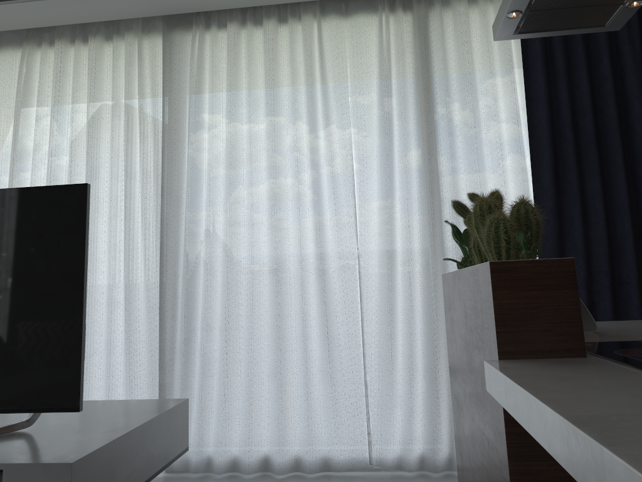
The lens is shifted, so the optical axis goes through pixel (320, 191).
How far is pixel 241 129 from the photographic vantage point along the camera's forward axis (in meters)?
3.20

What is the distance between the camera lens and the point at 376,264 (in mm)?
2990

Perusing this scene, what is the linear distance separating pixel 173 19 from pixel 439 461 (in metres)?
2.85

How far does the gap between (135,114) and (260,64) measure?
0.80 metres

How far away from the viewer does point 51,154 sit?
3268 millimetres

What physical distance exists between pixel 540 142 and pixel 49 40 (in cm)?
299

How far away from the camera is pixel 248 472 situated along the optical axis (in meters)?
2.82

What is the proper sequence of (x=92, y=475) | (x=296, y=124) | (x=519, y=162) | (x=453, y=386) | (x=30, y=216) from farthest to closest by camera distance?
1. (x=296, y=124)
2. (x=519, y=162)
3. (x=453, y=386)
4. (x=30, y=216)
5. (x=92, y=475)

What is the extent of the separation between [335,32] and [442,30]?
60 centimetres

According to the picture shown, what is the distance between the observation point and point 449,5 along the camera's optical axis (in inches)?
126

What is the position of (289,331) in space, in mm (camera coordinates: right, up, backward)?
(-166, -749, -2961)

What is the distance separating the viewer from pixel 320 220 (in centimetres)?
299

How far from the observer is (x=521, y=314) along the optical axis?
1.16m

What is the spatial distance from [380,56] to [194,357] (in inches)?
76.7

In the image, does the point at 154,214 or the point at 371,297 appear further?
the point at 154,214

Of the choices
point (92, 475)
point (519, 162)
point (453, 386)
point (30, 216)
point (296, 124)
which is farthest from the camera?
point (296, 124)

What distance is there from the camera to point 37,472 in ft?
4.74

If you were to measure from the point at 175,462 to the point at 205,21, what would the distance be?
2484mm

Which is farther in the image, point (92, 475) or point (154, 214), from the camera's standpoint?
point (154, 214)

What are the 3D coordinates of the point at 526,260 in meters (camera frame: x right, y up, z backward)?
(0.44, -0.15, -1.18)

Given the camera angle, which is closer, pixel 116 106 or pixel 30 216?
pixel 30 216

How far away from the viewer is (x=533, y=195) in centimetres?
295

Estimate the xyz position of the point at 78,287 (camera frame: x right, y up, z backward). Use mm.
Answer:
(-759, -301, -1734)
